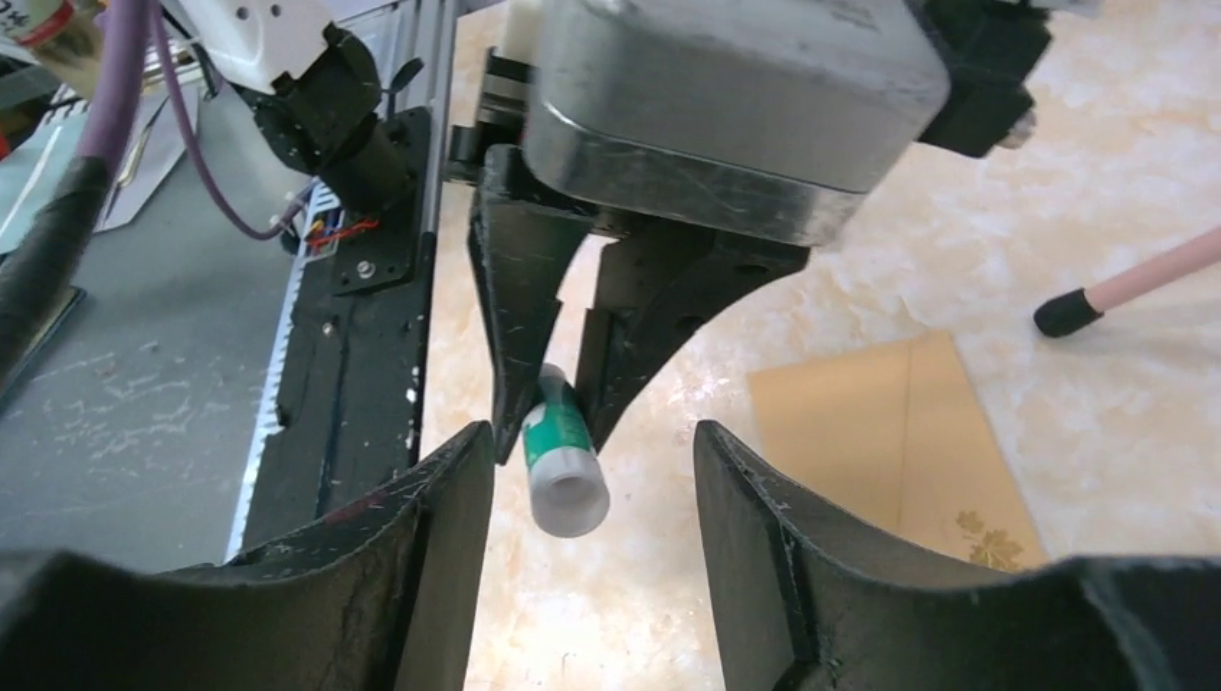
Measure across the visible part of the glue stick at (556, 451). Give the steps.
Real size: about 1.8 cm
Opposite edges: (525, 462), (590, 440)
Apparent size = sqrt((590 - 525)^2 + (462 - 440)^2) = 69 px
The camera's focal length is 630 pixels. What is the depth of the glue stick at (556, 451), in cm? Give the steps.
Depth = focal length * real size / apparent size = 630 * 1.8 / 69 = 16.4 cm
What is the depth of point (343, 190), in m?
0.484
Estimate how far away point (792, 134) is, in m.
0.064
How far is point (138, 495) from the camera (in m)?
0.439
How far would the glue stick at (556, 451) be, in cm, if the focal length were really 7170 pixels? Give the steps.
Depth = focal length * real size / apparent size = 7170 * 1.8 / 69 = 187.0 cm
